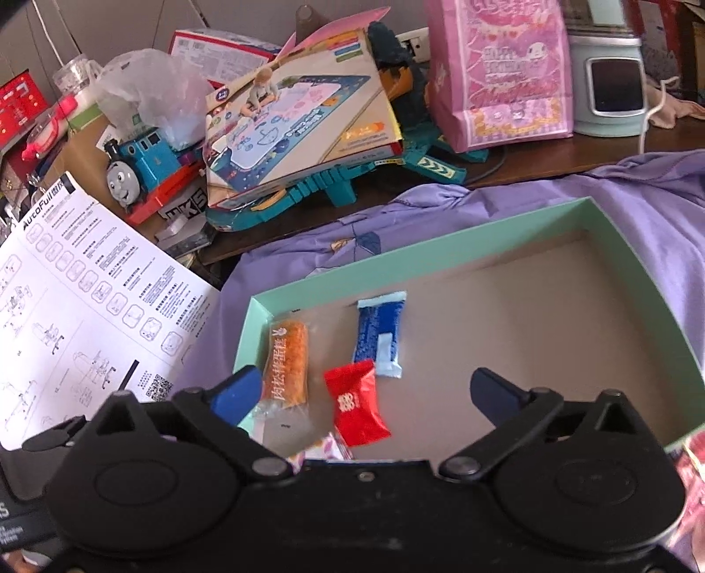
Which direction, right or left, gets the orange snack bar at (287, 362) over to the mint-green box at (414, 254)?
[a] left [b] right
[b] right
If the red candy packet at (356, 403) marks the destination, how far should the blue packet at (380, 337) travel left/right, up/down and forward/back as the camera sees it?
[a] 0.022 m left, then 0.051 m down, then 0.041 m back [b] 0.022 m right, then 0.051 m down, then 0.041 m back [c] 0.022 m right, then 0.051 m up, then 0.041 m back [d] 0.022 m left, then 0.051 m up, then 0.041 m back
[a] 0.022 m left, then 0.051 m down, then 0.041 m back
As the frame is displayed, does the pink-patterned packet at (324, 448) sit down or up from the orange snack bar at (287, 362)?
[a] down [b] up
[a] down
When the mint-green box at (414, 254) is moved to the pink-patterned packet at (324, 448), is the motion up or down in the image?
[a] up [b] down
[b] down
